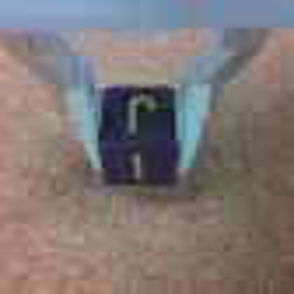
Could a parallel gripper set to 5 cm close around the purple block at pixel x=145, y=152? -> Yep.
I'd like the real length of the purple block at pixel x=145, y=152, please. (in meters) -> 0.05 m.
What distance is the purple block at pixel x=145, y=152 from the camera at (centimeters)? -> 17 cm.
